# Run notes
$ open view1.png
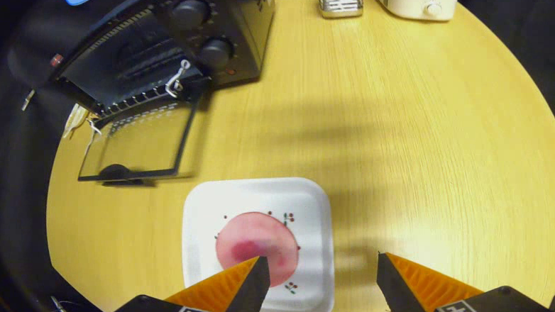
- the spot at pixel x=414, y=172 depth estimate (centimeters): 19.4
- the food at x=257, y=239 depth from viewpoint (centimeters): 21.7
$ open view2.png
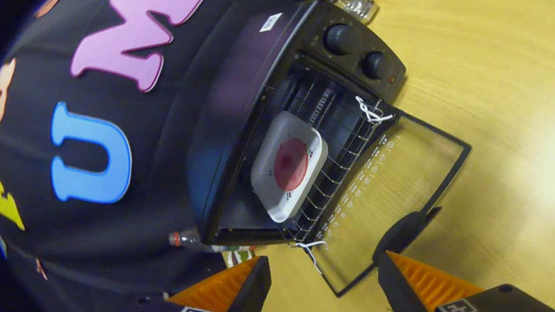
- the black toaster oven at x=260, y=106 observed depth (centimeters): 21.0
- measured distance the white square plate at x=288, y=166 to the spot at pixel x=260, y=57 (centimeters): 18.0
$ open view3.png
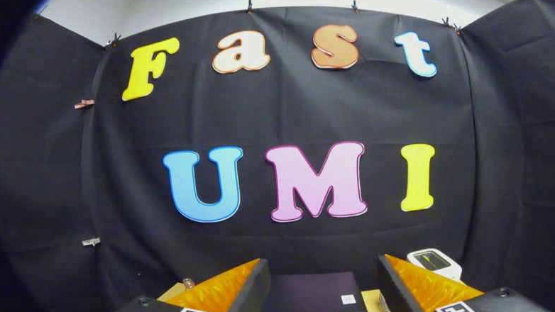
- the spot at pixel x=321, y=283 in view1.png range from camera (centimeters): 18.4
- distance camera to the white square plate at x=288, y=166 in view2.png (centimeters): 33.7
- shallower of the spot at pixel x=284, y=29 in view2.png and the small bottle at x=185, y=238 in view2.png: spot at pixel x=284, y=29 in view2.png
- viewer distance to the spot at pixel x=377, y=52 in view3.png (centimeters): 88.0
